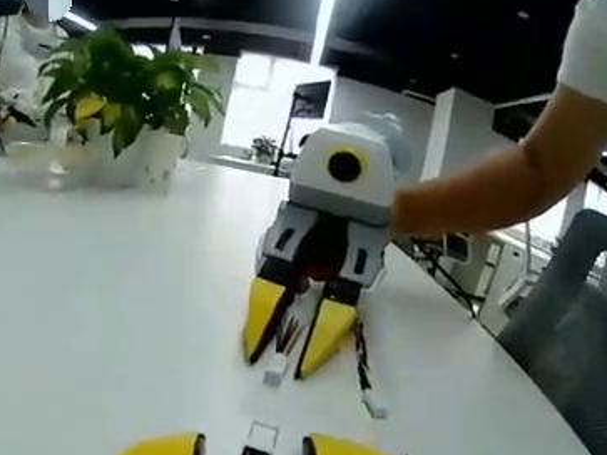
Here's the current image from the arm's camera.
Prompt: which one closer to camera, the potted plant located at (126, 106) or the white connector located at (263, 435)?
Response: The white connector sits closer.

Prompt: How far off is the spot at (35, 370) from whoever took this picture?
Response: The spot at (35, 370) sits about 4.5 inches away.

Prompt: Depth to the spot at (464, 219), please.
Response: Maybe 13.3 inches.

